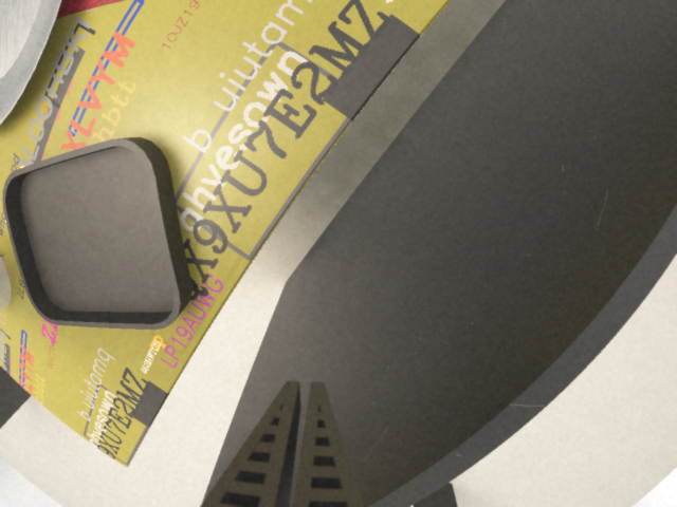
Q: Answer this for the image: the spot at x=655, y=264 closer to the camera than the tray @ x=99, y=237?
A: Yep
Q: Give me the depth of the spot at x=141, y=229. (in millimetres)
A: Approximately 250 mm
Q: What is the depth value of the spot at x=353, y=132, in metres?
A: Approximately 1.032 m
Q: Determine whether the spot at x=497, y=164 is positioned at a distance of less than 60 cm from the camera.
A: Yep
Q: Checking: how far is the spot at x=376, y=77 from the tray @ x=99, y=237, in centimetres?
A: Approximately 25.3 cm
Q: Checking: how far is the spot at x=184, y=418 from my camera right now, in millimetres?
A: Approximately 1466 mm
